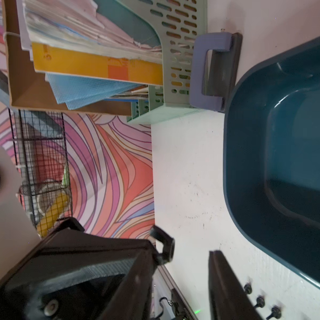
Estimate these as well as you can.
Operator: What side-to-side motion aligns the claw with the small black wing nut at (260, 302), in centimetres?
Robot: 11.1 centimetres right
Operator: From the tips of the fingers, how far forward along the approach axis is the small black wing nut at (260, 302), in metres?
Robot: 0.086 metres
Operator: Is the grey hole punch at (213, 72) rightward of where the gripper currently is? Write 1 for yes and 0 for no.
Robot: 1
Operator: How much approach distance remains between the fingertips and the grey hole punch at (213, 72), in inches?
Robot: 10.6 inches
